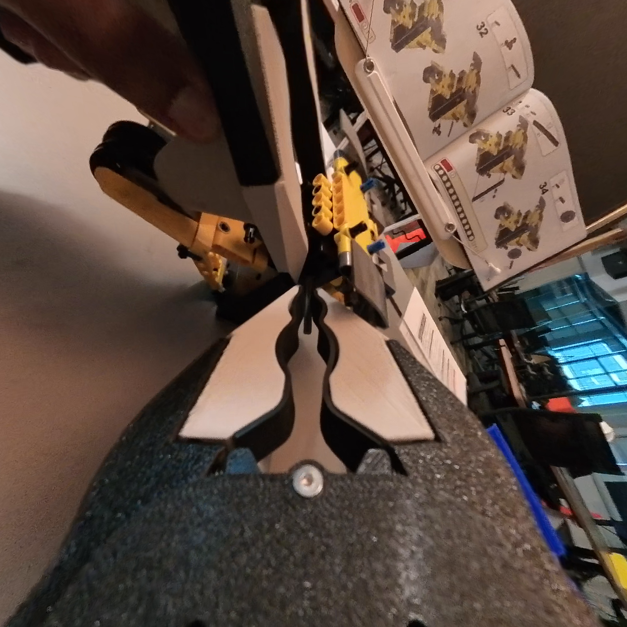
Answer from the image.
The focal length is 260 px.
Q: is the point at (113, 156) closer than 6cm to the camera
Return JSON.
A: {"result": false}
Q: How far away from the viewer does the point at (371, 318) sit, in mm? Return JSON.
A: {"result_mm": 114}
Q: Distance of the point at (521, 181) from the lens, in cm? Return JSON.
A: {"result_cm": 30}
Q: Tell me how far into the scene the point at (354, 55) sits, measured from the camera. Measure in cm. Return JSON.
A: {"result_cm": 28}
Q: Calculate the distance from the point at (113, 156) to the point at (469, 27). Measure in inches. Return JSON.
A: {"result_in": 14}
